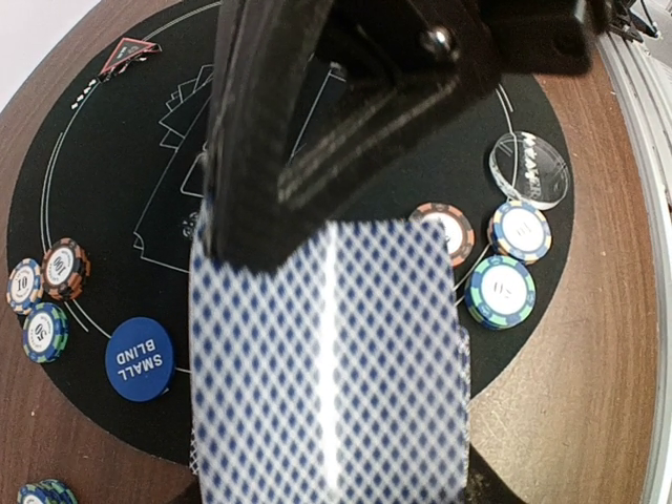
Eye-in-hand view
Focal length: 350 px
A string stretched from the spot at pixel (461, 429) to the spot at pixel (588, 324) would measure 7.0 inches.
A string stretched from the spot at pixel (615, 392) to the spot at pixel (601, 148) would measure 7.7 inches.
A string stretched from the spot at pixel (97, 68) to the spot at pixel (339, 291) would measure 15.5 inches.
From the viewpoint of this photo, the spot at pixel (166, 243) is 7.9 inches away.
